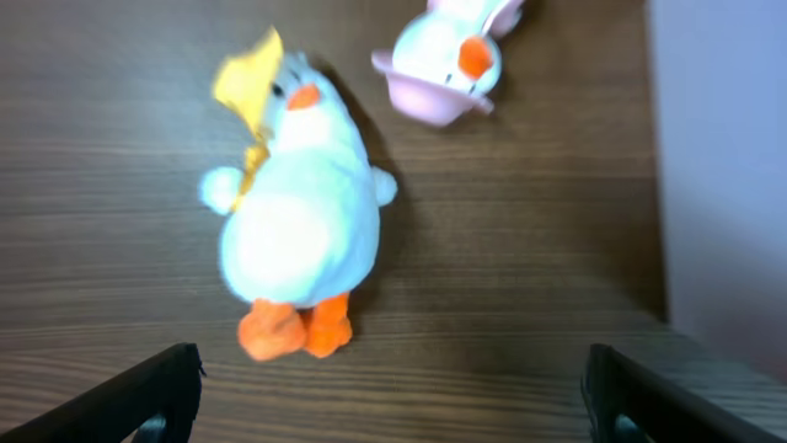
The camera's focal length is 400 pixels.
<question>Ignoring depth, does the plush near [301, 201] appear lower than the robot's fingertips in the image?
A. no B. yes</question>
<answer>A</answer>
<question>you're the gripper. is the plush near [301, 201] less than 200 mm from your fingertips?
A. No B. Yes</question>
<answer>B</answer>
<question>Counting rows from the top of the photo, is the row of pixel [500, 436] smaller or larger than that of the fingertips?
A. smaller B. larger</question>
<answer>B</answer>
